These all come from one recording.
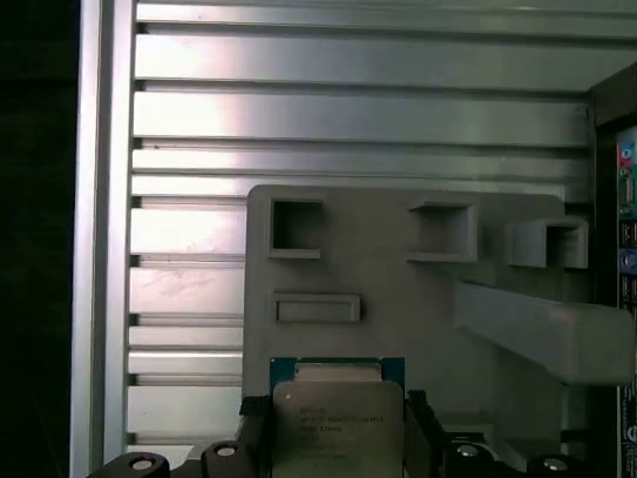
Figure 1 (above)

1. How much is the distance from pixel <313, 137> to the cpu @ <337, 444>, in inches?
8.5 inches.
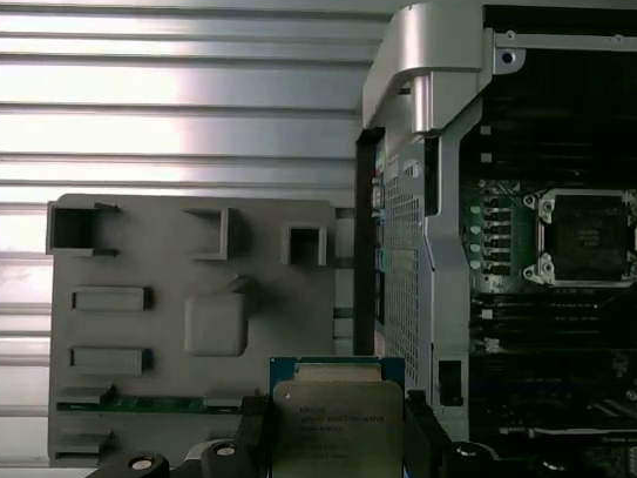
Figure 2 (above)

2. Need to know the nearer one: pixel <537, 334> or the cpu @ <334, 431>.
The cpu @ <334, 431>.
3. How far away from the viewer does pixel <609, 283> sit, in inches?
14.2 inches.
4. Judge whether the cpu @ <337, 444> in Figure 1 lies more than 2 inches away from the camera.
Yes.
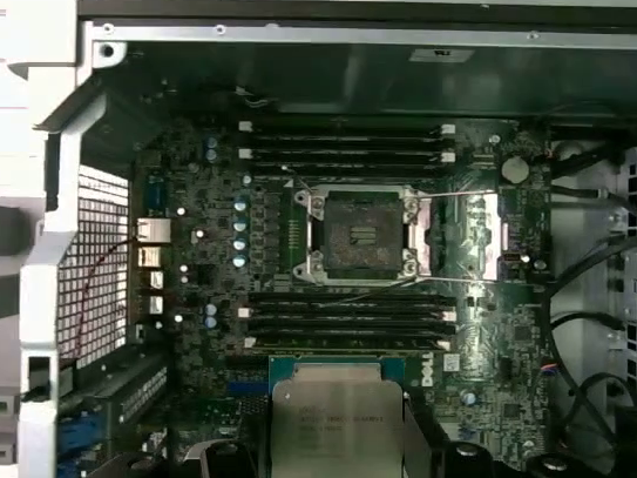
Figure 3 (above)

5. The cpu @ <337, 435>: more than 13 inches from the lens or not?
No.
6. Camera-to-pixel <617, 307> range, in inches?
14.5 inches.
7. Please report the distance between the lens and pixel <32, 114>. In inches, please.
8.0 inches.
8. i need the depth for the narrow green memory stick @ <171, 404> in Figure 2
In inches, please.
13.6 inches.
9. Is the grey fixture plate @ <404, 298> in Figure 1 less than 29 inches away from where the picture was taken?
Yes.
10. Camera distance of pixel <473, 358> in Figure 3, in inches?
13.9 inches.
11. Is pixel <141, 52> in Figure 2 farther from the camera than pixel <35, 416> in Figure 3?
Yes.
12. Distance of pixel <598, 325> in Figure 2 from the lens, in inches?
14.2 inches.
